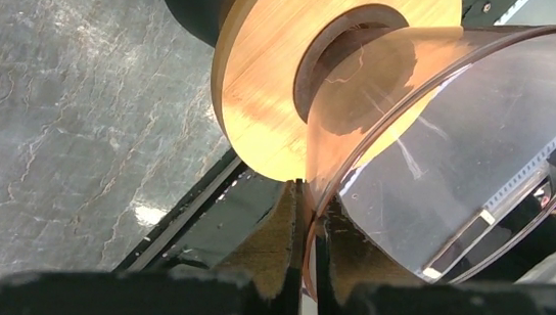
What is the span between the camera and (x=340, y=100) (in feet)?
0.433

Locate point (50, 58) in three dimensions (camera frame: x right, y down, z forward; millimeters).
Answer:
(-133, -58, 267)

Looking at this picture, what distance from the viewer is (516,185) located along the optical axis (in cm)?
16.7

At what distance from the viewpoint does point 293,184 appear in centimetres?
13.5

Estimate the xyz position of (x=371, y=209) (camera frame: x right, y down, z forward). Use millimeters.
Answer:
(37, 20, 170)

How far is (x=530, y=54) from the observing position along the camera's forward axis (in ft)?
0.431

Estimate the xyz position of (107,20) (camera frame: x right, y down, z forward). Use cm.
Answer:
(-10.1, -8.2, 26.8)

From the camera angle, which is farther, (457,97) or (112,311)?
(457,97)

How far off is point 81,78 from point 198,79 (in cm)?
7.7

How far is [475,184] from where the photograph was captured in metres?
0.173

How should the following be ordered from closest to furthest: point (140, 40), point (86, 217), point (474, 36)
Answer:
point (474, 36)
point (140, 40)
point (86, 217)

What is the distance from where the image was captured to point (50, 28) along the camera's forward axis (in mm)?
256

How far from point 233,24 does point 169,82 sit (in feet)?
0.574

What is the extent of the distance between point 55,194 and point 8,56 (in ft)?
0.362

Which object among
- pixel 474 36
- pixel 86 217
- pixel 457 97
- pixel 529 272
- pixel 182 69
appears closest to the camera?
pixel 474 36

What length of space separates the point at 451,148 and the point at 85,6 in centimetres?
21.5

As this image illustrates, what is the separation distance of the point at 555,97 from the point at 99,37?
0.807ft

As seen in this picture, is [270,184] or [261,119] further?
[270,184]

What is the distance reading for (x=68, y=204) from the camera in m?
0.340

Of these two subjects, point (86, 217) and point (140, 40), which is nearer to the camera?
point (140, 40)

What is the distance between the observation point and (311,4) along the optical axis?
15.3 cm

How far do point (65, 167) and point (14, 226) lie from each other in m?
0.058

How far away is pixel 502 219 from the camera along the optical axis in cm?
16.9
